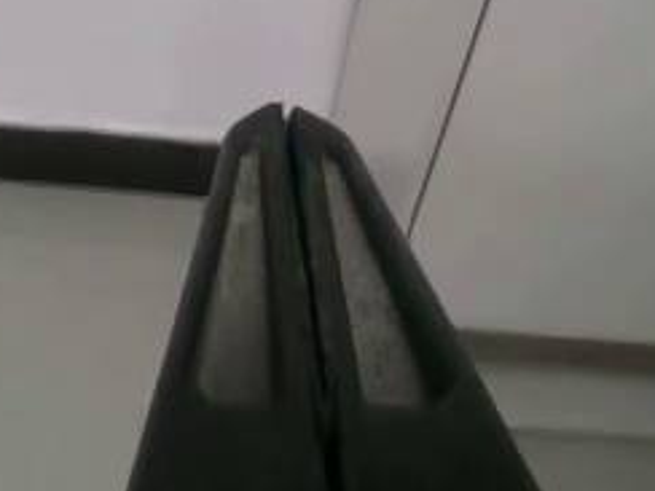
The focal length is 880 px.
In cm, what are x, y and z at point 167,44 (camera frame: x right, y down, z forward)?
(-13.3, -16.6, 69.7)

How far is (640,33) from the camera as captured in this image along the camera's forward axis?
0.455 metres

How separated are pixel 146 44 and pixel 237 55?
3.00 inches

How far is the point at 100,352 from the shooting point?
2.225 ft

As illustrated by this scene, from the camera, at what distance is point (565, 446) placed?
73.1cm

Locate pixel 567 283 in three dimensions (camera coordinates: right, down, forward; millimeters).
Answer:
(152, 23, 591)

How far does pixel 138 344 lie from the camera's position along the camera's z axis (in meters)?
0.690

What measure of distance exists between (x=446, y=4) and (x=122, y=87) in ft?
1.116

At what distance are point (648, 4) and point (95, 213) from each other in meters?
0.496

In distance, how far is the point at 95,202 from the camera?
2.517 ft

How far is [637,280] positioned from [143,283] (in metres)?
0.378

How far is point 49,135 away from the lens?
28.93 inches

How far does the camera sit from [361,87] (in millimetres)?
655

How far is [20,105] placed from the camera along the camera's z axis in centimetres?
71.8

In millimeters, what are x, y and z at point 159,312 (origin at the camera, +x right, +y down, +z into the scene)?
(-140, 55, 711)

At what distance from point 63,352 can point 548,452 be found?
38.7 centimetres

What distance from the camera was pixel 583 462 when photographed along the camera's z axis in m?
0.722
